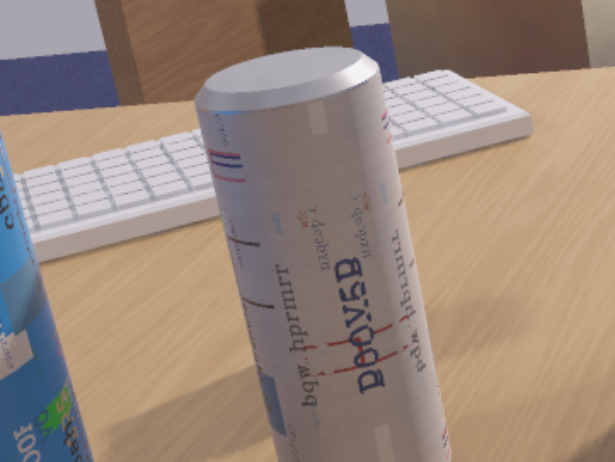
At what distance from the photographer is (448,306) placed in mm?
602

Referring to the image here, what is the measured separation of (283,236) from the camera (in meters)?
0.426

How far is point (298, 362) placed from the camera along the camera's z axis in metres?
0.440

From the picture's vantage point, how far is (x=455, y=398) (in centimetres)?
52.3

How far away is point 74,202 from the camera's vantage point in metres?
0.785
